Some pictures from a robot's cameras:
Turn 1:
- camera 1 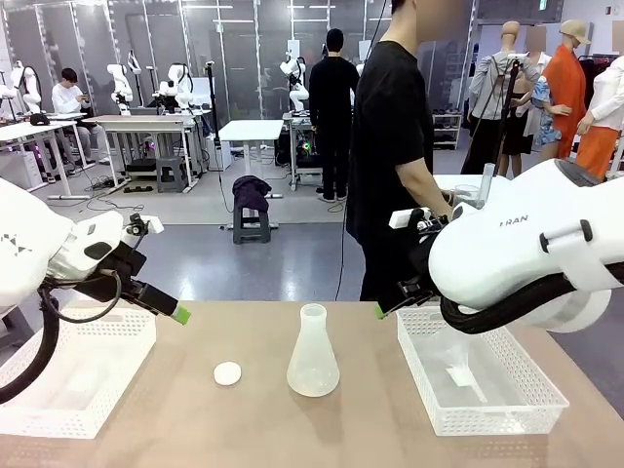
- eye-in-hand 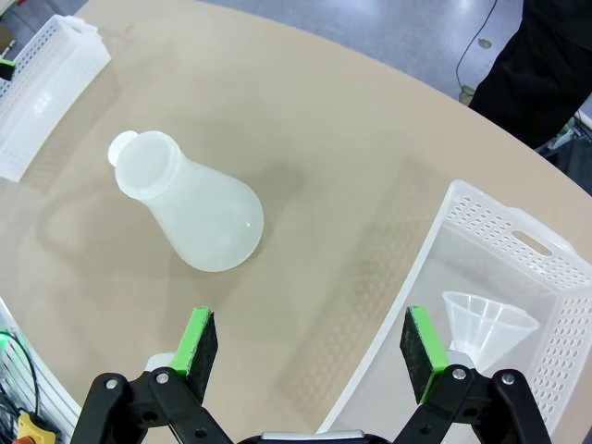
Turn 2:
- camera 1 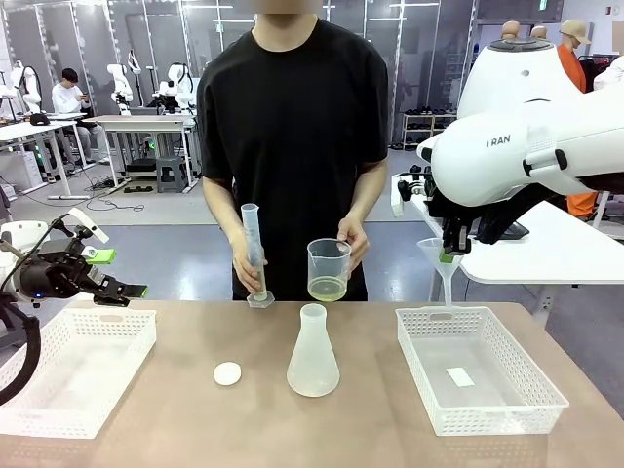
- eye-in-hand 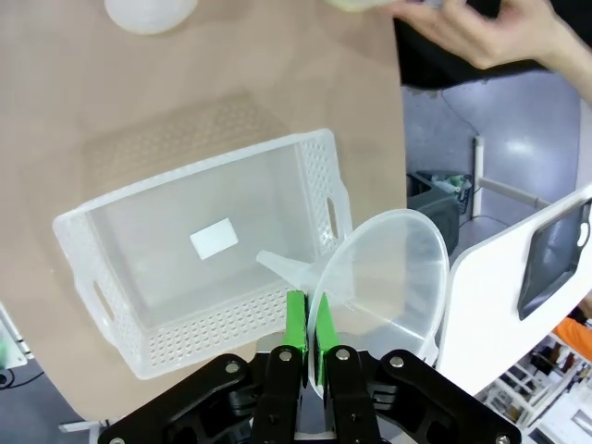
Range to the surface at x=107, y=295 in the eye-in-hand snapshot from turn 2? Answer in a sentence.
That's 13.0 inches.
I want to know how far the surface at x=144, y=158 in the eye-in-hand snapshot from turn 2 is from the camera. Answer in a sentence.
I'd estimate 13.1 inches.
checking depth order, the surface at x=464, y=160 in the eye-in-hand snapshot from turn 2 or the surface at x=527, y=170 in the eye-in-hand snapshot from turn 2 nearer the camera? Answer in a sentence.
The surface at x=464, y=160 in the eye-in-hand snapshot from turn 2 is closer.
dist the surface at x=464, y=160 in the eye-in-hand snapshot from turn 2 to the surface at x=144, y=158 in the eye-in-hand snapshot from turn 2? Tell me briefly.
roughly 69.0 inches
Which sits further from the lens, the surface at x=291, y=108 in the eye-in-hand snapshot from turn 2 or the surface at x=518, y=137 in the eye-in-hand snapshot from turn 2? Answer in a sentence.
My answer is the surface at x=518, y=137 in the eye-in-hand snapshot from turn 2.
